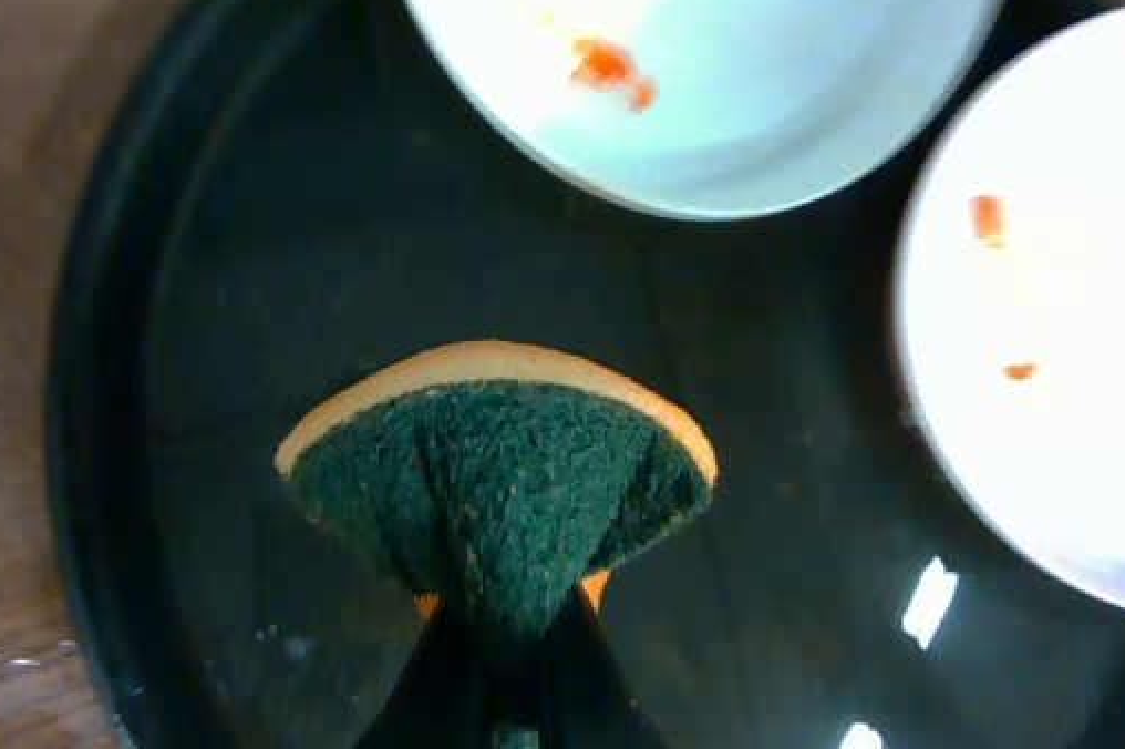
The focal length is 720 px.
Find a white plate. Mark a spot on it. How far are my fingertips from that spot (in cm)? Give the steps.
Where the fingertips would meet: at (513, 606), depth ≈ 9.5 cm
White plate: at (1081, 450), depth ≈ 23.8 cm
Ahead = object depth − fingertip depth = 23.8 − 9.5 = 14.3 cm
Right of the fingertips ≈ 18.9 cm
Down from the fingertips ≈ 0.0 cm
Total distance = √(ahead² + right² + down²) = √(14.3² + 18.9² + 0.0²) = 23.7 cm
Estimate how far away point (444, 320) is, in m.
0.21
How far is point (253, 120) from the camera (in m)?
0.20
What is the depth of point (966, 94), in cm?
25.2
